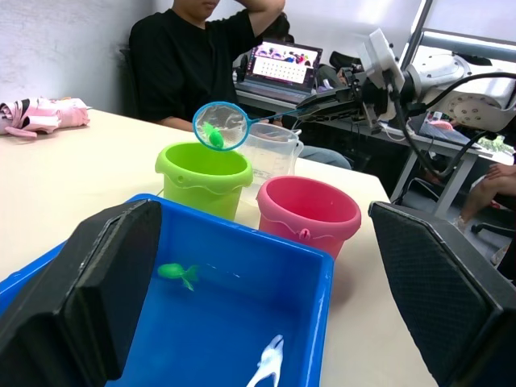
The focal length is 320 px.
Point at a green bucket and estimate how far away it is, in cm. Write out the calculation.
Location: (205, 179)
Endpoints: (156, 160), (241, 188)
Size in the image = √((241 - 156)² + (188 - 160)²) = 89 px
True size ≈ 10.2 cm
Distance from the camera = focal length · true size / size in the image = 320 · 10.2 / 89 = 36.7 cm
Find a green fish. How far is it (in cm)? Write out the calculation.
Location: (171, 270)
Endpoints: (165, 264), (197, 279)
Size in the image = √((197 - 165)² + (279 - 264)²) = 35 px
True size ≈ 3.5 cm
Distance from the camera = focal length · true size / size in the image = 320 · 3.5 / 35 = 32.0 cm
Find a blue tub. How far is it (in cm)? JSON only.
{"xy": [264, 285], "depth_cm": 29.8}
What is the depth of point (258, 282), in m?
0.299
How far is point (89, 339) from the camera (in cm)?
6.1
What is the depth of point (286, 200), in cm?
39.3
